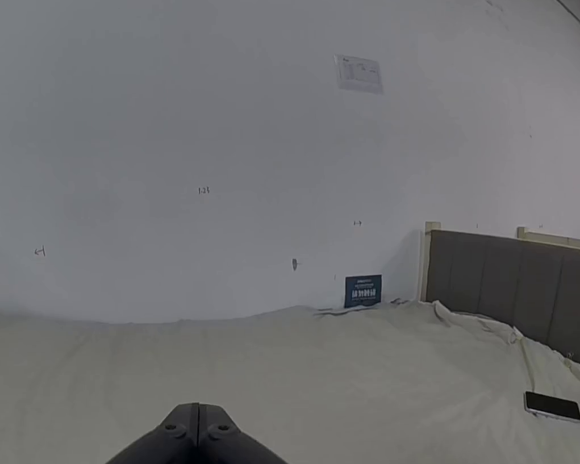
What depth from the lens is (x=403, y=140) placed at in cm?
137.6

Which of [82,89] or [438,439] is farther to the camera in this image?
[82,89]

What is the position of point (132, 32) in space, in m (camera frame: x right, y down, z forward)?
(-0.553, -0.812, 1.013)

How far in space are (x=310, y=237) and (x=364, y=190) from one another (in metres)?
0.309

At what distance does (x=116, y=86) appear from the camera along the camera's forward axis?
1009mm

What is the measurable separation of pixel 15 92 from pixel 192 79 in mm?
726

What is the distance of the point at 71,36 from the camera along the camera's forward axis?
3.058 ft

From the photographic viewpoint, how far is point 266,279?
121.1 centimetres

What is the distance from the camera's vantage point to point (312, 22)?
4.052ft

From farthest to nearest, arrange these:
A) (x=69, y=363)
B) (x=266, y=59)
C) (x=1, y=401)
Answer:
(x=266, y=59) → (x=69, y=363) → (x=1, y=401)

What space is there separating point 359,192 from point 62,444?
1.267m

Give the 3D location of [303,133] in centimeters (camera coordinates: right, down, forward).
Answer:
(6.3, -38.1, 123.6)

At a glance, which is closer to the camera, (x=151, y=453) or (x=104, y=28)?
(x=151, y=453)

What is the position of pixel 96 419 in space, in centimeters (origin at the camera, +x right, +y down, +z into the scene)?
(-32.5, 33.3, 42.6)

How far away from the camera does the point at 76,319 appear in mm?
991

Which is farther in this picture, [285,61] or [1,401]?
[285,61]

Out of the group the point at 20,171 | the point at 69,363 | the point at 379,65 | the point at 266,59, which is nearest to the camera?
the point at 69,363

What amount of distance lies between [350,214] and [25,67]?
4.779 ft

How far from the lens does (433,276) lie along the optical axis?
1276 millimetres

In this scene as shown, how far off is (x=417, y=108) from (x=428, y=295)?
0.822 m

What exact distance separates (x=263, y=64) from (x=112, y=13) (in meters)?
0.653

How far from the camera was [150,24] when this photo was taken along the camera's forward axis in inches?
40.66

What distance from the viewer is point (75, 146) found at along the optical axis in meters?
0.973
